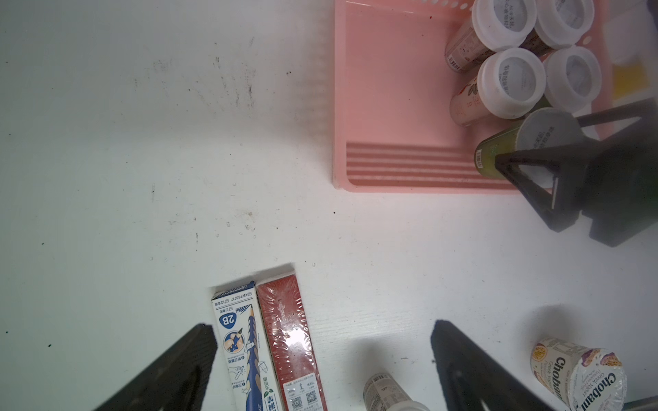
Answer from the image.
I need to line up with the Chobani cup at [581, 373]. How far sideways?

right 321 millimetres

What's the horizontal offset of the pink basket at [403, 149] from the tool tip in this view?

right 106 millimetres

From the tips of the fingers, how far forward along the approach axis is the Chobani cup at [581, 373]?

around 104 millimetres

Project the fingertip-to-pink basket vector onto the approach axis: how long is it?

around 248 millimetres

